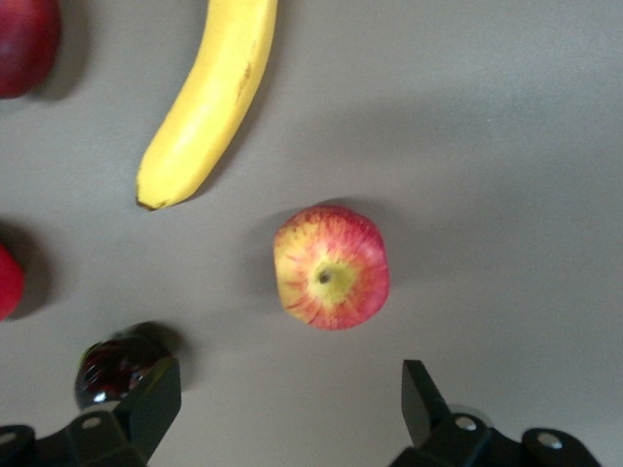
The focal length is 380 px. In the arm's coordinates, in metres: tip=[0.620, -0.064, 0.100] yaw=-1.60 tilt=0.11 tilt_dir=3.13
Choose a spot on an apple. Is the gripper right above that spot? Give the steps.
Apple: at (332, 272)
Spot straight below the gripper: (299, 294)
Gap right in the picture ≈ 0.020 m
Gap up in the picture ≈ 0.033 m
Picture right, in the arm's axes = (cos(yaw), sin(yaw)) = (cos(-1.60), sin(-1.60)) = (-0.029, -1.000)
Picture up, in the arm's axes = (-sin(yaw), cos(yaw)) = (1.000, -0.029)
Move = gap right × picture right + gap up × picture up = 0.020 × (-0.029, -1.000) + 0.033 × (1.000, -0.029) = (0.032, -0.021) m
Target = tip + move = (0.620, -0.064) + (0.032, -0.021) = (0.652, -0.085) m
Distance to move = √(0.032² + (-0.021)²) = 0.038 m
Lined up (within 0.02 m)? 0.038 ≥ 0.02, so no
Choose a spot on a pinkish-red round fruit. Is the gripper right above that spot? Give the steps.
Pinkish-red round fruit: at (12, 274)
Spot straight below the gripper: (299, 294)
Gap right in the picture ≈ -0.184 m
Gap up in the picture ≈ 0.025 m
Picture right, in the arm's axes = (cos(yaw), sin(yaw)) = (cos(-1.60), sin(-1.60)) = (-0.029, -1.000)
Picture up, in the arm's axes = (-sin(yaw), cos(yaw)) = (1.000, -0.029)
Move = gap right × picture right + gap up × picture up = -0.184 × (-0.029, -1.000) + 0.025 × (1.000, -0.029) = (0.030, 0.183) m
Target = tip + move = (0.620, -0.064) + (0.030, 0.183) = (0.650, 0.119) m
Distance to move = √(0.030² + 0.183²) = 0.185 m
Lined up (within 0.02 m)? 0.185 ≥ 0.02, so no
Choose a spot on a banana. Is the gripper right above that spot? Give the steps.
Banana: at (201, 122)
Spot straight below the gripper: (299, 294)
Gap right in the picture ≈ -0.050 m
Gap up in the picture ≈ 0.116 m
Picture right, in the arm's axes = (cos(yaw), sin(yaw)) = (cos(-1.60), sin(-1.60)) = (-0.029, -1.000)
Picture up, in the arm's axes = (-sin(yaw), cos(yaw)) = (1.000, -0.029)
Move = gap right × picture right + gap up × picture up = -0.050 × (-0.029, -1.000) + 0.116 × (1.000, -0.029) = (0.117, 0.047) m
Target = tip + move = (0.620, -0.064) + (0.117, 0.047) = (0.737, -0.017) m
Distance to move = √(0.117² + 0.047²) = 0.126 m
Lined up (within 0.02 m)? 0.126 ≥ 0.02, so no
